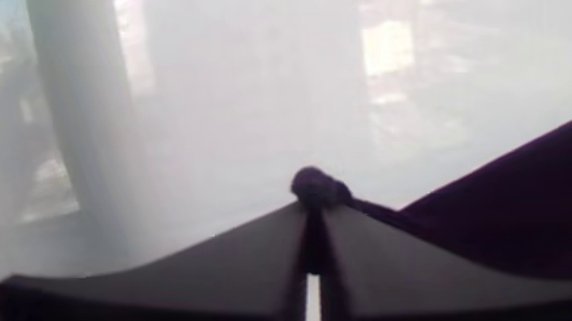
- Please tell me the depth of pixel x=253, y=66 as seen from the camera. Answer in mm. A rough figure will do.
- About 691 millimeters from the camera.
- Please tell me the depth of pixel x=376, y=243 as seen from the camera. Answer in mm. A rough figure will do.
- About 74 millimeters from the camera.
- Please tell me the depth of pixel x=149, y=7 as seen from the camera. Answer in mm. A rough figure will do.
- About 621 millimeters from the camera.
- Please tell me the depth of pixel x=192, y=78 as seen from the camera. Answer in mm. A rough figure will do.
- About 675 millimeters from the camera.
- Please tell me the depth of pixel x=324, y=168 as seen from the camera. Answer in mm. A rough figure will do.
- About 782 millimeters from the camera.
